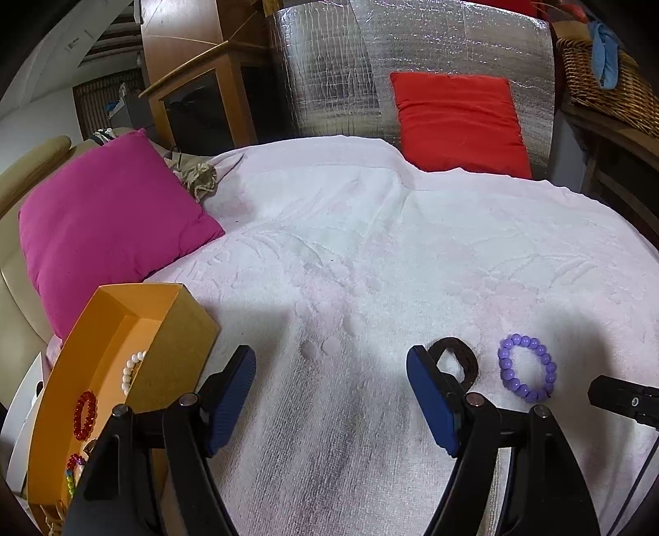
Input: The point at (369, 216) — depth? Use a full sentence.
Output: The camera sees the point at (369, 216) at a depth of 13.7 in.
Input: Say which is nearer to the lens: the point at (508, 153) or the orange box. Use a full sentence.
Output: For the point at (508, 153) versus the orange box, closer to the camera is the orange box.
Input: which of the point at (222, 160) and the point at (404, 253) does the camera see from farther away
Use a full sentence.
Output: Seen from the camera, of the point at (222, 160) and the point at (404, 253) the further one is the point at (222, 160).
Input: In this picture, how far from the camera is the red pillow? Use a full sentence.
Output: Looking through the camera, the red pillow is about 20.7 in away.
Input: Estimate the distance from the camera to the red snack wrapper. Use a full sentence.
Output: I'd need a view that shows the red snack wrapper, and this one doesn't.
